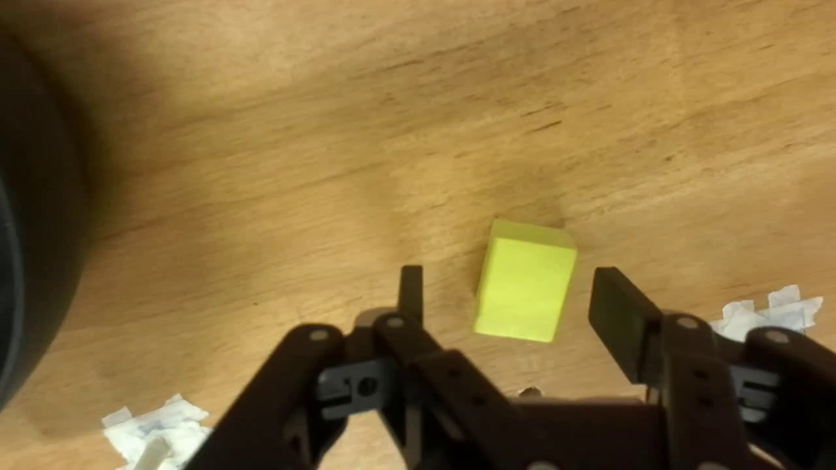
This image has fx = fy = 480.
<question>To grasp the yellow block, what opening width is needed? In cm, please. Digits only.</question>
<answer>2.9</answer>
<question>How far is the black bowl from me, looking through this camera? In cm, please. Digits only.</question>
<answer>11.7</answer>
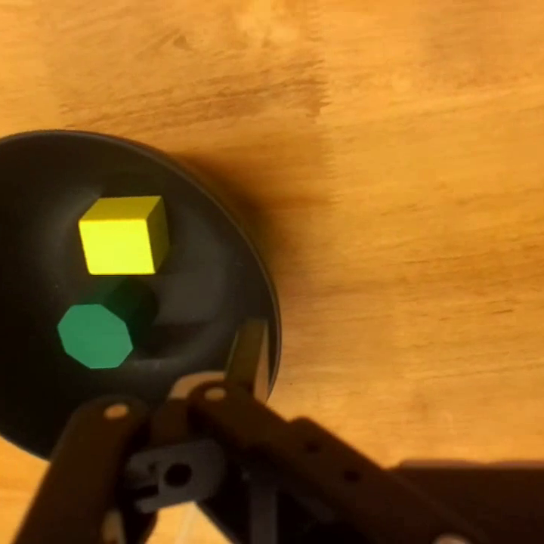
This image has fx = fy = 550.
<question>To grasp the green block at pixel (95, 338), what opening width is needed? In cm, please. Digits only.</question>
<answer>3.2</answer>
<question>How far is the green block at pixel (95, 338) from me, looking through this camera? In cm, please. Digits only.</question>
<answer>28.1</answer>
